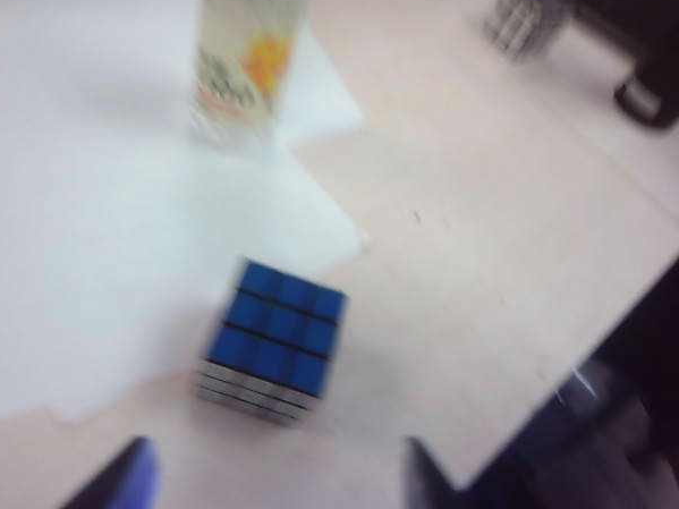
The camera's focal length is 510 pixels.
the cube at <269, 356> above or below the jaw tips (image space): above
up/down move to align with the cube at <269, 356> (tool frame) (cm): down by 8.1
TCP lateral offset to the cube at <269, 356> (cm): left by 1.8
